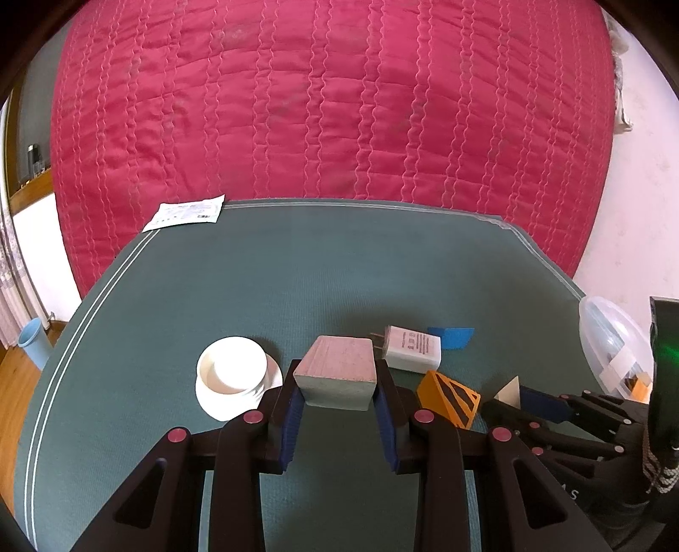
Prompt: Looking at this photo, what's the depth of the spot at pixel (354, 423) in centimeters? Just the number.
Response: 15.9

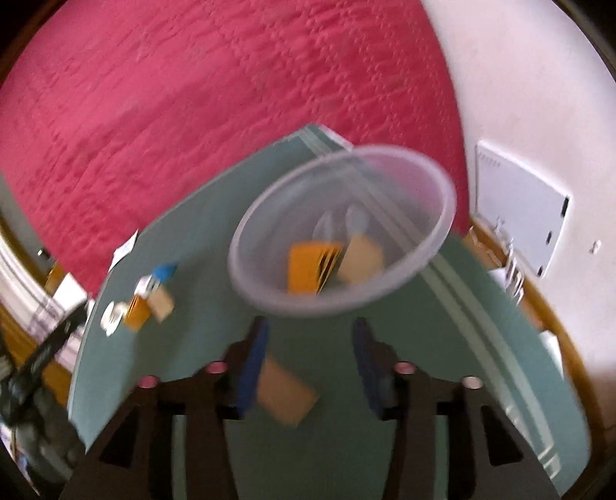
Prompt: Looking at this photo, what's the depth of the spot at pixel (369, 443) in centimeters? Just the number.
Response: 10.7

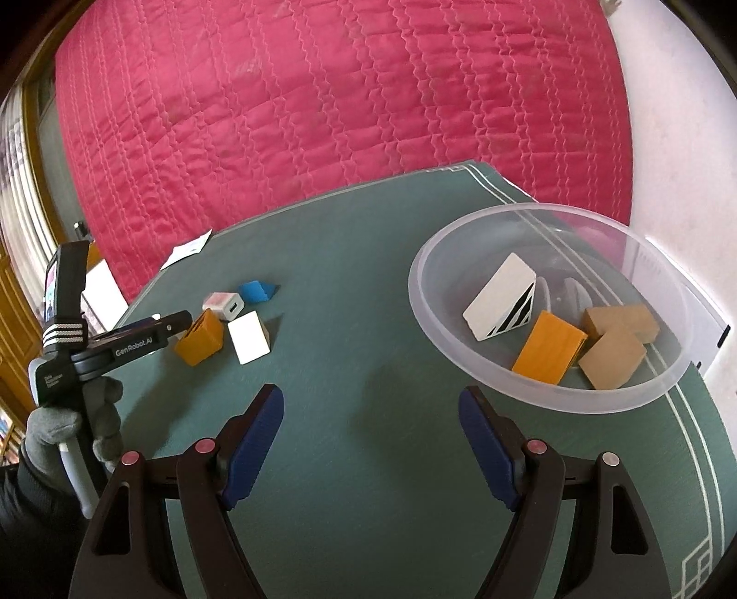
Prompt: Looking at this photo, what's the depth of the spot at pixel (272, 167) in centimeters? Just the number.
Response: 54.8

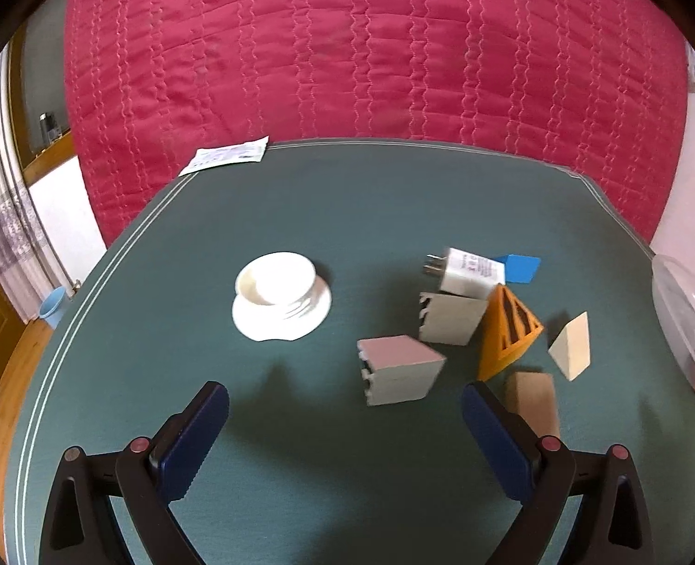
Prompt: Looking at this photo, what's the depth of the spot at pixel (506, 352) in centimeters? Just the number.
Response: 12.2

